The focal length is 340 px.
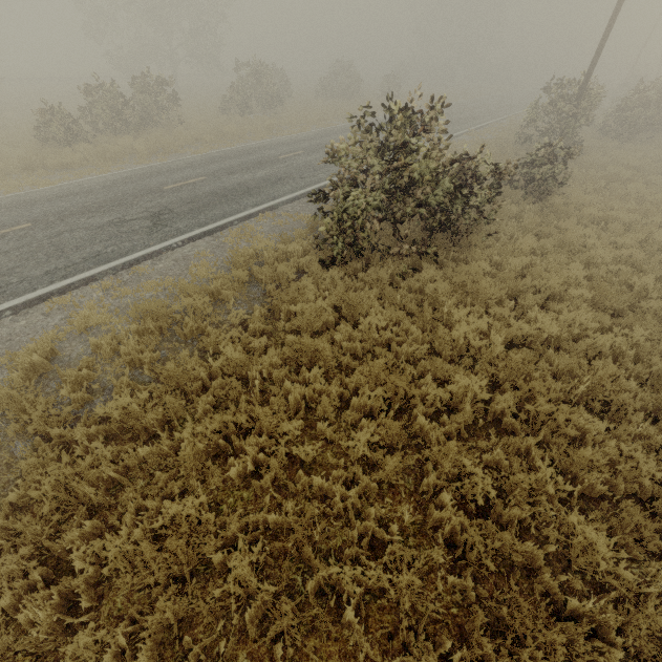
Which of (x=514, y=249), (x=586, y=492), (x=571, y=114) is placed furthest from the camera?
(x=571, y=114)

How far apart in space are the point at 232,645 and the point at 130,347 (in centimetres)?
441

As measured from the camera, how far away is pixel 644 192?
12561mm

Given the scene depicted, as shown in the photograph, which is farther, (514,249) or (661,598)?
(514,249)

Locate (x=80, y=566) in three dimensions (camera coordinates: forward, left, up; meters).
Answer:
(3.44, 2.57, -2.41)

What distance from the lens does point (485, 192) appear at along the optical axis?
8415 millimetres

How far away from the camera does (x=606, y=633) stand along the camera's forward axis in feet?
10.5

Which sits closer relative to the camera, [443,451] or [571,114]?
[443,451]

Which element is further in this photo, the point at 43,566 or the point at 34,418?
the point at 34,418

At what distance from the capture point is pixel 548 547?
379 cm

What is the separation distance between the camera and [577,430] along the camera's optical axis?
499 cm

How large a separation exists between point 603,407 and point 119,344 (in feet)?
27.0

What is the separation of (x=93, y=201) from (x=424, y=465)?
40.4 ft

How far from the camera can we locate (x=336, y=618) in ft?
11.1

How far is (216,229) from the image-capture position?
32.2 ft

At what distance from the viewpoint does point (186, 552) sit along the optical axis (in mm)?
3531

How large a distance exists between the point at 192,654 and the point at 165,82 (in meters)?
24.8

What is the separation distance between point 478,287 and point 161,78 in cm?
2266

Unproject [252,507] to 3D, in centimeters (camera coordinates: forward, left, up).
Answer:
(417, 98, -219)

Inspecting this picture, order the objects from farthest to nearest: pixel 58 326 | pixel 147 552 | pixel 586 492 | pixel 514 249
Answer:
pixel 514 249 → pixel 58 326 → pixel 586 492 → pixel 147 552
